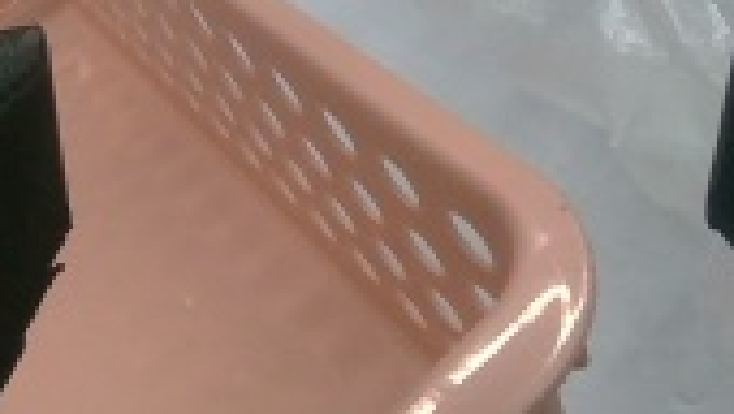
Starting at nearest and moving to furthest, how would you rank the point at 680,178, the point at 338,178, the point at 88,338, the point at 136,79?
the point at 338,178, the point at 680,178, the point at 88,338, the point at 136,79

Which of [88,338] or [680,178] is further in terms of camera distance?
[88,338]

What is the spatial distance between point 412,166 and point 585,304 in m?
0.035

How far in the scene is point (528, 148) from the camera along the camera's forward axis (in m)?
0.217

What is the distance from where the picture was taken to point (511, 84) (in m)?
0.231

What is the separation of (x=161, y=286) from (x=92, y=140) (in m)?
0.064

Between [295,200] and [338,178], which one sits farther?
[295,200]

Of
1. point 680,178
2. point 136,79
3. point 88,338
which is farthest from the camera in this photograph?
point 136,79

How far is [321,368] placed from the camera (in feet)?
0.645

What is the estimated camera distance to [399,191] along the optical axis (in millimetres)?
134

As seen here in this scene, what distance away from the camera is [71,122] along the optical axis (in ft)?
0.896

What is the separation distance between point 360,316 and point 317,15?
0.108 meters

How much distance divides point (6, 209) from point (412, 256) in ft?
0.231

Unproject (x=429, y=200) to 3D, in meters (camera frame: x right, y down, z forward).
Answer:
(0.008, -0.001, 0.124)

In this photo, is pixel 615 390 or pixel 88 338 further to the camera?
pixel 88 338

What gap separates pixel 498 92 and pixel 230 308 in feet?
0.272

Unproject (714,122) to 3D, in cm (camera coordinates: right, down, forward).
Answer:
(7.6, -1.9, 20.5)

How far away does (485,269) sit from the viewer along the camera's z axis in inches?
4.82

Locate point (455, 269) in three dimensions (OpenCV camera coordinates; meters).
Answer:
(0.012, 0.009, 0.134)

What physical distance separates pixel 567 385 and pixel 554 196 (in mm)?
86

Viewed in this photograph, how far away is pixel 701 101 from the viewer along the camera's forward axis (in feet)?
0.690

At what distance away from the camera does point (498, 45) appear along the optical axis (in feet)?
0.791

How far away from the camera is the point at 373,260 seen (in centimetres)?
17.5
